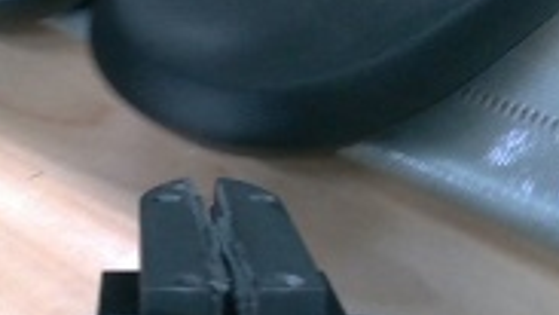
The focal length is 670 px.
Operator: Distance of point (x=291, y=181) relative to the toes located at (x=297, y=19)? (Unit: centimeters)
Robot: 4.1 cm
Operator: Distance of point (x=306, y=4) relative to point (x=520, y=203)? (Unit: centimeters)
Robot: 6.1 cm
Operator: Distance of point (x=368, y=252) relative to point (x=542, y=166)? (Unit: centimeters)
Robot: 4.1 cm
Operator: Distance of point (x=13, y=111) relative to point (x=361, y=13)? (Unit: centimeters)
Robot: 9.9 cm
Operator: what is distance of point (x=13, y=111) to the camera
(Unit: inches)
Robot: 7.0 in
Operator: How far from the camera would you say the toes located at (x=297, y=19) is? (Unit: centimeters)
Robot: 14.1 cm
